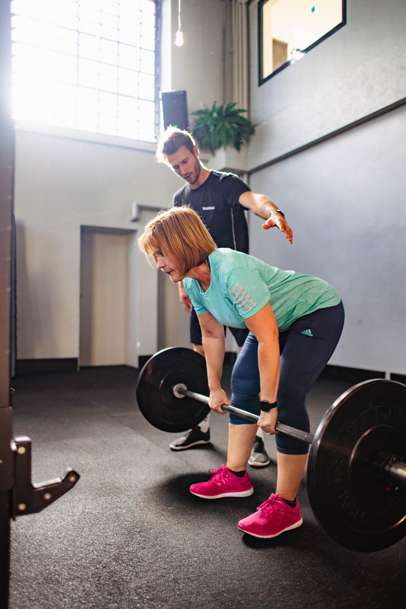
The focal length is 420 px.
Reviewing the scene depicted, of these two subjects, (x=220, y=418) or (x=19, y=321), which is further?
(x=19, y=321)

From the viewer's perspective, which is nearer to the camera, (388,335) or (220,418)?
(220,418)

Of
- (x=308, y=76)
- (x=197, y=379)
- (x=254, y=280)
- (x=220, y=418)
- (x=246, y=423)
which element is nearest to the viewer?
(x=254, y=280)

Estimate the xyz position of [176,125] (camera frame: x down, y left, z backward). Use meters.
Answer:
(-1.27, 0.19, -2.96)

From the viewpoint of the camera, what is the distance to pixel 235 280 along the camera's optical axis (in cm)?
110

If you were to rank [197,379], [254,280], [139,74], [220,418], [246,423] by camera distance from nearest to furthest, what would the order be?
[254,280] < [246,423] < [197,379] < [220,418] < [139,74]

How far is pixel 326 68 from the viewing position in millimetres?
4129

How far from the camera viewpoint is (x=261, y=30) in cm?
508

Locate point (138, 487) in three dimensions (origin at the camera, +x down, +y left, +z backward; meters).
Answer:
(0.66, 0.23, -1.49)

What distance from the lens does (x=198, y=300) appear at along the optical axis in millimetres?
1365

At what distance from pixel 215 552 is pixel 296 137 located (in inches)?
165

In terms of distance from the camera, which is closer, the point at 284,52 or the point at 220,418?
the point at 220,418

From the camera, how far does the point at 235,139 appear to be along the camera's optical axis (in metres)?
4.95

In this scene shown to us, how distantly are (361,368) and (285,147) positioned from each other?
8.12ft

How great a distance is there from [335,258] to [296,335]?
302 centimetres

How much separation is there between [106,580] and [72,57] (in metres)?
5.31

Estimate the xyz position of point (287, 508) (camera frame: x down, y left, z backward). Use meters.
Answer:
(0.59, -0.25, -1.20)

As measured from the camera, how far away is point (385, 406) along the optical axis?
3.10 ft

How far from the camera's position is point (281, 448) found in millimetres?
1196

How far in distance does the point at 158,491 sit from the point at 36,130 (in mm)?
4160

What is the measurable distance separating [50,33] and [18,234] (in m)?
2.31

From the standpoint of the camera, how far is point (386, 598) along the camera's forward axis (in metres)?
0.88

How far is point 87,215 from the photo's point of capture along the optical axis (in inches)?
184
